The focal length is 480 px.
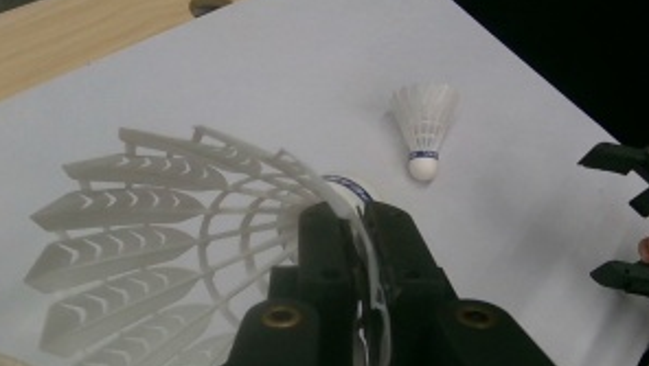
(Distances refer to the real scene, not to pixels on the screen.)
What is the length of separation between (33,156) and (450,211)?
0.341 m

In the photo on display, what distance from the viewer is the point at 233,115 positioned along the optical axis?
41.3cm

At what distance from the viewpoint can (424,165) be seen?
1.377 ft

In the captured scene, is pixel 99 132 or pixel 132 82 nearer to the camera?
pixel 99 132

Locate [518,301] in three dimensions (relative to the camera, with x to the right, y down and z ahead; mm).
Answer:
(164, 101, 404)

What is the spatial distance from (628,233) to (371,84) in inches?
11.60

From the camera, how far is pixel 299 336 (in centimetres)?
6.8

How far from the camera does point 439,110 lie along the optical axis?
0.426 meters

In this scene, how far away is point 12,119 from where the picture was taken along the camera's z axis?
0.351 meters

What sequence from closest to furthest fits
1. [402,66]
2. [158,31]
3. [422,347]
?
[422,347], [158,31], [402,66]

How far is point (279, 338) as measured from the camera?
67 mm

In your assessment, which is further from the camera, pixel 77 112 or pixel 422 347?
pixel 77 112

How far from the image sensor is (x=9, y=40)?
1.342ft

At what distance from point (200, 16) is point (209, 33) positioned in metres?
0.052

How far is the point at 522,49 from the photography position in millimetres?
647

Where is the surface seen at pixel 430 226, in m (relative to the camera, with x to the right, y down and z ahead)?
(0.092, 0.039, 0.416)

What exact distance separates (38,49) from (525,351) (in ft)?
1.533

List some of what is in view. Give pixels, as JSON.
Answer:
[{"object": "held shuttlecock", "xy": [169, 246]}]
